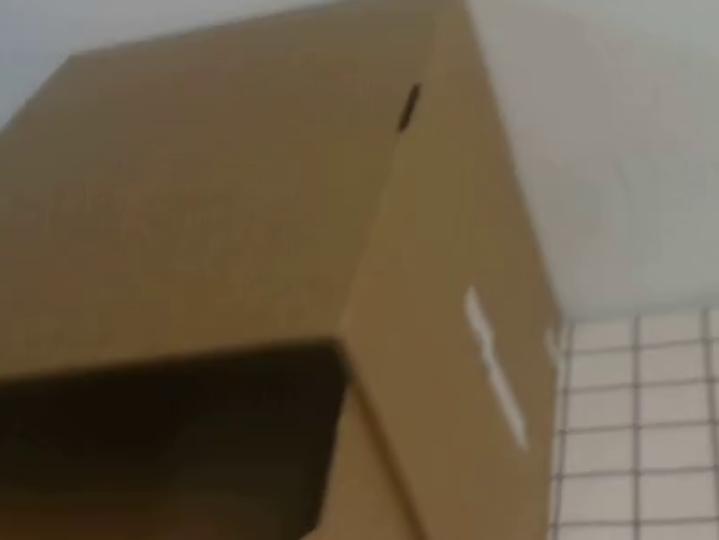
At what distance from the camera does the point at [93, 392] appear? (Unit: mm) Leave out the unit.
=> 698
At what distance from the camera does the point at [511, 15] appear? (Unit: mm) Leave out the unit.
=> 662
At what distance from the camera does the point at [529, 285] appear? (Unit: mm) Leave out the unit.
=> 709
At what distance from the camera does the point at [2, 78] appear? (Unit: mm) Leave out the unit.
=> 773
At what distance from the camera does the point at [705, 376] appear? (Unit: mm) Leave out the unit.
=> 720
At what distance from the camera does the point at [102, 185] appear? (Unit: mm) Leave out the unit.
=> 572
